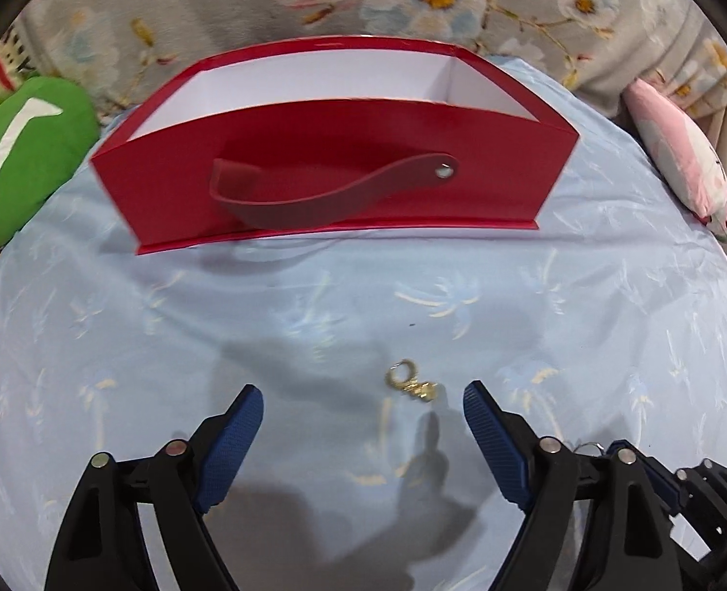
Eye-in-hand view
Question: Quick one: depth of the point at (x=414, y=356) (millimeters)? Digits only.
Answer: 152

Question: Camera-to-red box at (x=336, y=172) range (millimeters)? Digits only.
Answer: 164

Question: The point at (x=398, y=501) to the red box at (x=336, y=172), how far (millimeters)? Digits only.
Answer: 176

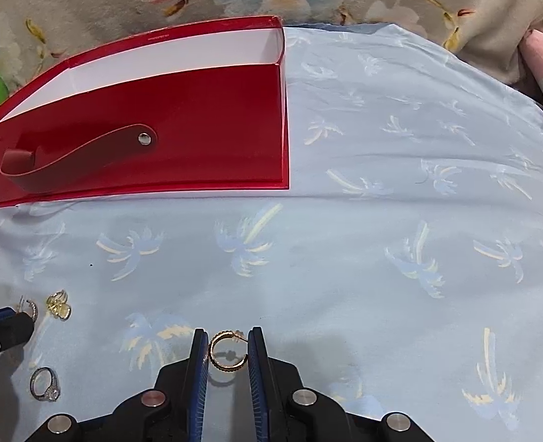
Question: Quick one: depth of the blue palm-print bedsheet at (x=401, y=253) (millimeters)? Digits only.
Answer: 177

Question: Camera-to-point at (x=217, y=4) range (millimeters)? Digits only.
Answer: 446

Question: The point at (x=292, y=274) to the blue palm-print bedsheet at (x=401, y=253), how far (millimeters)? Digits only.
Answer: 70

